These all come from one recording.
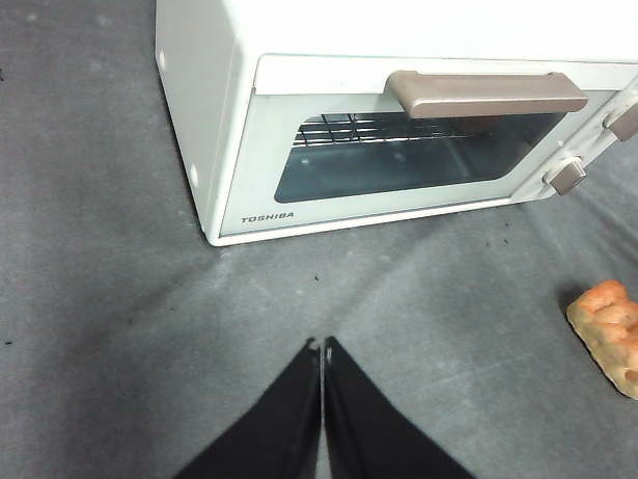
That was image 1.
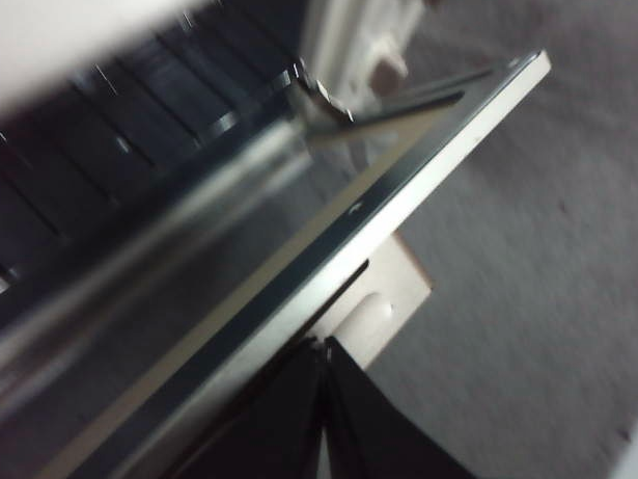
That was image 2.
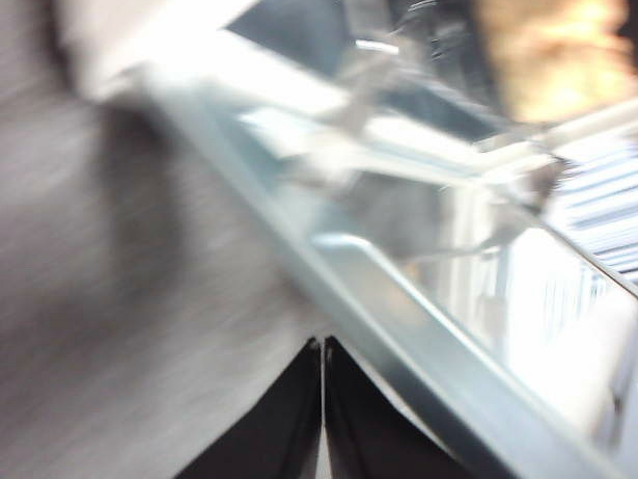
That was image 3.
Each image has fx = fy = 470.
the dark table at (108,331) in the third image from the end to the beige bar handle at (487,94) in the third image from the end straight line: 28.4 cm
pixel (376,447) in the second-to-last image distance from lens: 7.2 cm
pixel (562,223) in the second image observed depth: 34.6 cm
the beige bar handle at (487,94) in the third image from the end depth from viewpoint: 26.6 cm
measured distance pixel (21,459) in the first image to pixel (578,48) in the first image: 41.5 cm
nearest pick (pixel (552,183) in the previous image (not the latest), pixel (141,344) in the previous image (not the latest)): pixel (141,344) in the previous image (not the latest)
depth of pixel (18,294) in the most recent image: 13.6 cm
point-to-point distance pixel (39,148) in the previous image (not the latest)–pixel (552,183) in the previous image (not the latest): 34.9 cm
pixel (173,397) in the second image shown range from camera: 9.0 cm
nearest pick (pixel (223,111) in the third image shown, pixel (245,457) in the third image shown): pixel (245,457) in the third image shown
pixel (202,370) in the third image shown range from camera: 17.6 cm
